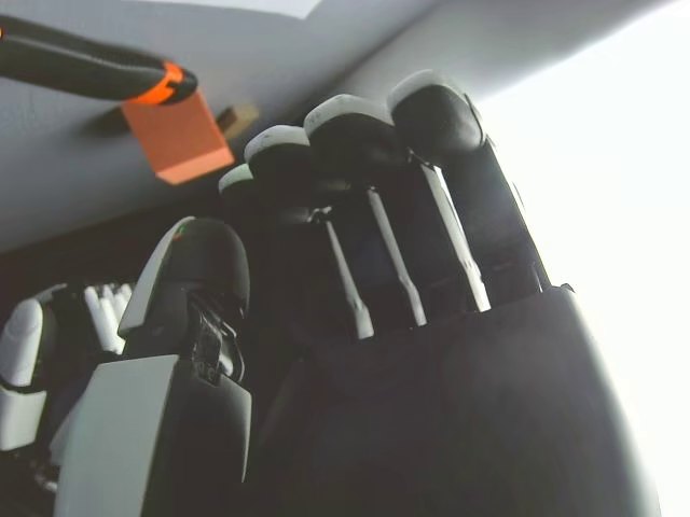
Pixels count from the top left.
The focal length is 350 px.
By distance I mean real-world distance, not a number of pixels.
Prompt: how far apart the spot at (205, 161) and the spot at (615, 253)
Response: About 39.0 cm

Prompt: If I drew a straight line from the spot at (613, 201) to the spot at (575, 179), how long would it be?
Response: About 4.0 cm

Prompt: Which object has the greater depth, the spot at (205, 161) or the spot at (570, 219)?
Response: The spot at (570, 219)

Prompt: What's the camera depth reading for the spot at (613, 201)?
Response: About 32.8 cm

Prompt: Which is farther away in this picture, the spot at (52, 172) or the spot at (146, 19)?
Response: The spot at (52, 172)

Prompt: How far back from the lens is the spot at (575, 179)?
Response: About 33.8 cm

